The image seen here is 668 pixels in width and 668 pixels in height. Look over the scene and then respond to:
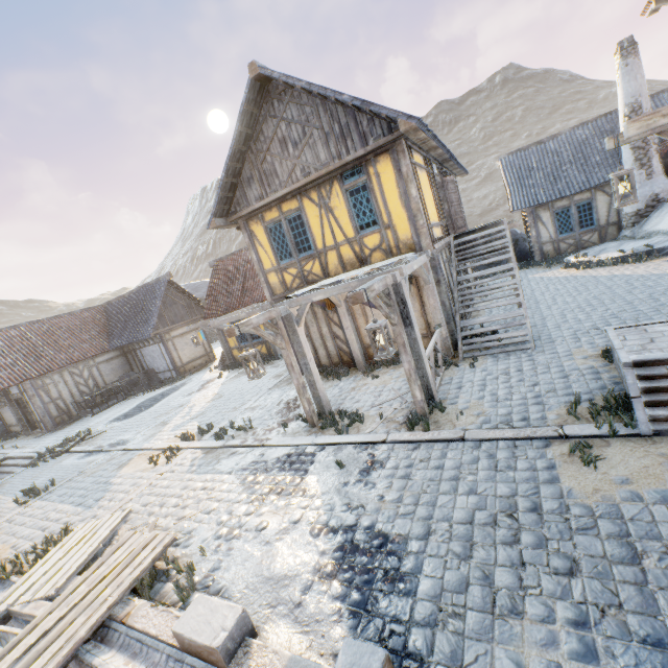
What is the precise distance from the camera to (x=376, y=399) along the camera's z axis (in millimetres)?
8391

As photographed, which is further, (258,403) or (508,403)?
(258,403)

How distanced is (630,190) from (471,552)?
590 cm

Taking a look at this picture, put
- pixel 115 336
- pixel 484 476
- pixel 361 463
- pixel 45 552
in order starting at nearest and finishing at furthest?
pixel 484 476, pixel 361 463, pixel 45 552, pixel 115 336

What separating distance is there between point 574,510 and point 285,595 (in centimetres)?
351

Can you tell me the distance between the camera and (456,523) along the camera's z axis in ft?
13.7

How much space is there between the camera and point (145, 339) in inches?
790

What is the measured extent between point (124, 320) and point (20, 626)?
1890 centimetres

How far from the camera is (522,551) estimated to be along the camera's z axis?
140 inches

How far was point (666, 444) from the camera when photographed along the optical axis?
168 inches

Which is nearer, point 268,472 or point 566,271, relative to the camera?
point 268,472

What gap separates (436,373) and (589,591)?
5.22 m

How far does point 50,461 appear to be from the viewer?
1252 cm

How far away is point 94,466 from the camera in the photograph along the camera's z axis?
10.4 meters

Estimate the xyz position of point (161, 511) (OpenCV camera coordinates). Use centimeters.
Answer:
(-343, 354, 664)

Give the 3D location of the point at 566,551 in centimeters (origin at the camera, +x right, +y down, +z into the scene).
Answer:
(238, 223, 342)

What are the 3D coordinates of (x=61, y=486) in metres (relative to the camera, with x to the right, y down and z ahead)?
(-7.90, 4.43, 9.67)

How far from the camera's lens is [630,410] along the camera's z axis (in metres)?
4.99

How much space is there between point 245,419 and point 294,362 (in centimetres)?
347

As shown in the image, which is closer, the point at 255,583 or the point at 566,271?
the point at 255,583

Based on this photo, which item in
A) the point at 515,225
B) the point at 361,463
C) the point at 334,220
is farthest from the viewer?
the point at 515,225

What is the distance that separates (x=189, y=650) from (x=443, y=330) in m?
8.08

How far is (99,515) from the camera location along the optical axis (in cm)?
734
